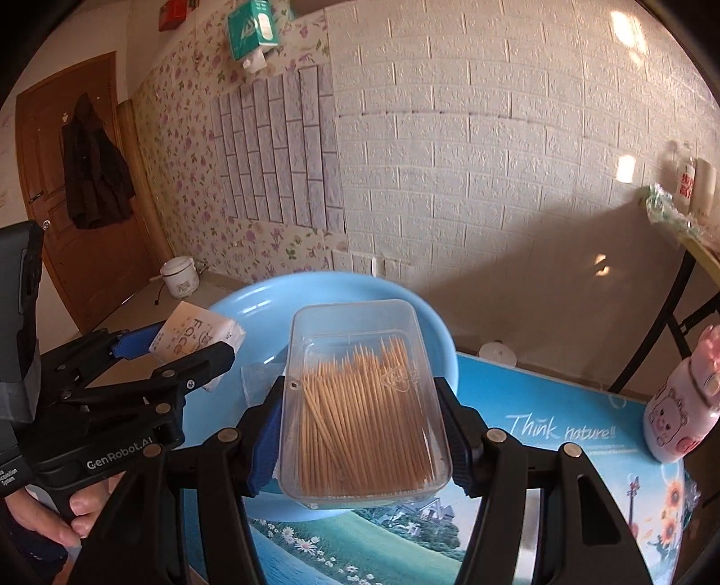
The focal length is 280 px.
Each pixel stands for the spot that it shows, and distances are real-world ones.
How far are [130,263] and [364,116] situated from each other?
1992mm

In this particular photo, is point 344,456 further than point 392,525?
No

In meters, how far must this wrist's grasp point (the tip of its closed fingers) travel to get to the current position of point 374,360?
0.015

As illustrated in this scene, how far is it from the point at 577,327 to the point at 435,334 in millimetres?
779

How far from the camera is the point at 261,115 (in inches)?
30.26

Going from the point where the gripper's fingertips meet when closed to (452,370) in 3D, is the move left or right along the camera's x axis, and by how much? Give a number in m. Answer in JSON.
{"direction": "right", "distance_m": 0.063}

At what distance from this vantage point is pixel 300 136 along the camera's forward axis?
767mm

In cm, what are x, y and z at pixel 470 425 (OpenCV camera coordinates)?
(3.6, 3.8, 8.0)

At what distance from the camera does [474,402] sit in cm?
26.5

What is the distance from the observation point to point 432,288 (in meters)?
0.886

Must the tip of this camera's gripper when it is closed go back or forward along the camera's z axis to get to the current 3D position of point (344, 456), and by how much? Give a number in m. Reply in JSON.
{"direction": "back", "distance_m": 0.036}

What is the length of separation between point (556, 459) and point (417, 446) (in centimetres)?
5.3

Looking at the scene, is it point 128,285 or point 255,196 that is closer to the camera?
point 255,196

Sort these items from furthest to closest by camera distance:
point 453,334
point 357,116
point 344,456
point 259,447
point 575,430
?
point 453,334, point 357,116, point 575,430, point 344,456, point 259,447

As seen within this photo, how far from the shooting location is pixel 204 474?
53 millimetres

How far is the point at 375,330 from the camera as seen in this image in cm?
15.0

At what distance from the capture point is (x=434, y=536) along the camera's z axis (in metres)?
0.159

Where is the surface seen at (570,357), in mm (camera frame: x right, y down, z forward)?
(725, 168, 743)

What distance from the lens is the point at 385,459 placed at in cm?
9.2

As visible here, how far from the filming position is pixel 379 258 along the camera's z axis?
0.922 metres

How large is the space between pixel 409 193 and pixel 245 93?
2.435 feet

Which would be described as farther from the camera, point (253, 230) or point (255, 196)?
point (253, 230)

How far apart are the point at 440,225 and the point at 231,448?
784 millimetres

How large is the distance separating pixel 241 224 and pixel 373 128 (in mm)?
792

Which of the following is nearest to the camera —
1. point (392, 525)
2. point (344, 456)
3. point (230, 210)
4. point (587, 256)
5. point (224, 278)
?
point (344, 456)

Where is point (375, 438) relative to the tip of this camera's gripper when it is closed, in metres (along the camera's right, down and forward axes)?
(0.005, 0.015, -0.028)

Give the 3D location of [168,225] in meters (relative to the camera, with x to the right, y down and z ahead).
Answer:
(-1.375, -0.597, 1.553)
